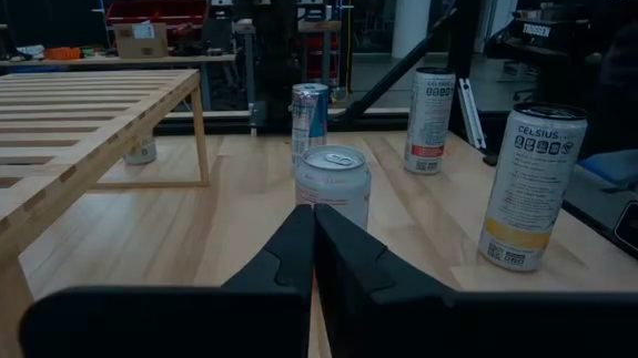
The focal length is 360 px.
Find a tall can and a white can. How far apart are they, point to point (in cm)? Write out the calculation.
Tall can: pixel (545, 130), depth: about 29.3 cm
White can: pixel (333, 176), depth: about 28.5 cm
Difference across the image: about 18.1 cm
Depth difference = 29.3 - 28.5 = 0.8 cm
Distance = sqrt(difference across the image^2 + depth difference^2) = sqrt(18.1^2 + 0.8^2) = 18.1 cm
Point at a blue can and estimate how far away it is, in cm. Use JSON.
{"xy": [309, 92], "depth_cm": 48.3}
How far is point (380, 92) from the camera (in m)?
0.740
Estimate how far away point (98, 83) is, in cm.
39.4
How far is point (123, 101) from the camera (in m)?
0.314
